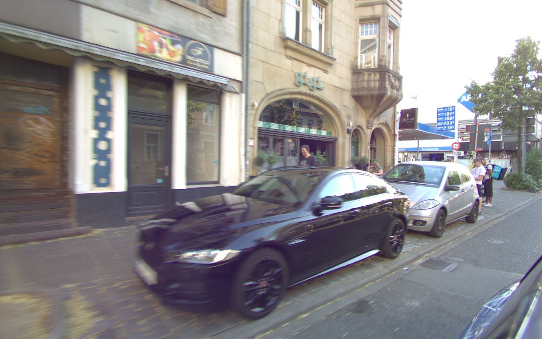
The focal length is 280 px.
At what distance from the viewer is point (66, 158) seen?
19.6ft

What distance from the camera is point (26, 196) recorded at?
18.2 feet

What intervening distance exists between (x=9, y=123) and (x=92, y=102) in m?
1.71

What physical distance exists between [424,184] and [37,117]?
846cm

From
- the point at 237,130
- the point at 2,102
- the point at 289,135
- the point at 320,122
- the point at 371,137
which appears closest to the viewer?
the point at 2,102

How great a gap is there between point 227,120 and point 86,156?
3.43 meters

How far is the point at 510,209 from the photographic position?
31.7 ft

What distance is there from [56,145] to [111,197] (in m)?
1.76

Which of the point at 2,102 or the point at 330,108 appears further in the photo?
the point at 330,108

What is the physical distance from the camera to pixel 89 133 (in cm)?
552

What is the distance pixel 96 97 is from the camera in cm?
557

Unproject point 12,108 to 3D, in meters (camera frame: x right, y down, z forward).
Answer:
(-5.10, -1.10, 5.60)

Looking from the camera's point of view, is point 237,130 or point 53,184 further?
point 237,130

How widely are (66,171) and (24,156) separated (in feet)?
2.53

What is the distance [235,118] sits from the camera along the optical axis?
7.80 m

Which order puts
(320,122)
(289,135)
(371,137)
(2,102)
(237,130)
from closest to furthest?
(2,102), (237,130), (289,135), (320,122), (371,137)

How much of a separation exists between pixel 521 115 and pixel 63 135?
23.4m

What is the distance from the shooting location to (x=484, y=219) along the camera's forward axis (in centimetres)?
790

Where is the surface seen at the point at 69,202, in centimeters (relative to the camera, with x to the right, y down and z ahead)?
(-406, 71, 574)

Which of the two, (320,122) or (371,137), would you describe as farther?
(371,137)

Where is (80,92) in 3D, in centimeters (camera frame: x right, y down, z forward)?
(-363, -137, 542)

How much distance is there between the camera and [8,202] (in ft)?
16.8

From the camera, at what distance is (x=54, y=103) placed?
6.02 metres
